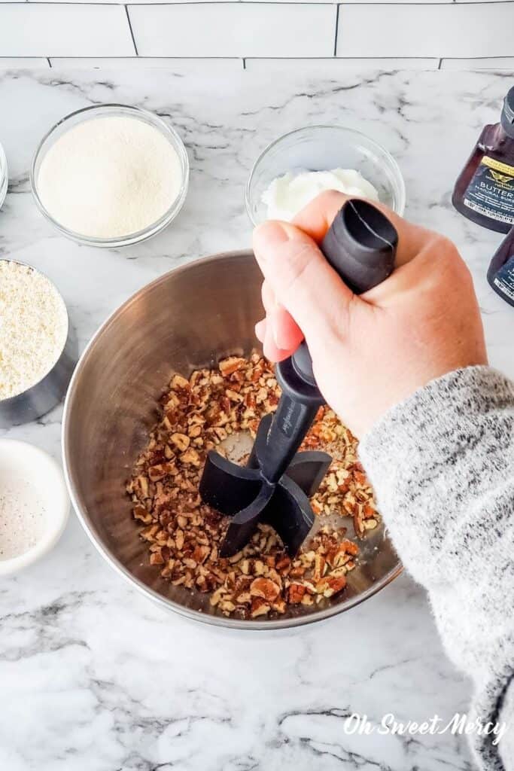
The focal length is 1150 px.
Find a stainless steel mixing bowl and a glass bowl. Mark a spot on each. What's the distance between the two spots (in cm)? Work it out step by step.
Stainless steel mixing bowl: at (127, 415), depth ≈ 75.0 cm
Glass bowl: at (323, 159), depth ≈ 82.8 cm
Difference across the image ≈ 22.5 cm
Depth difference = 82.8 - 75.0 = 7.8 cm
Distance = √(difference across the image² + depth difference²) = √(22.5² + 7.8²) = 23.8 cm
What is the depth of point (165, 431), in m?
0.777
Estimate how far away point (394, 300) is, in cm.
55.5
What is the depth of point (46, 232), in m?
0.818
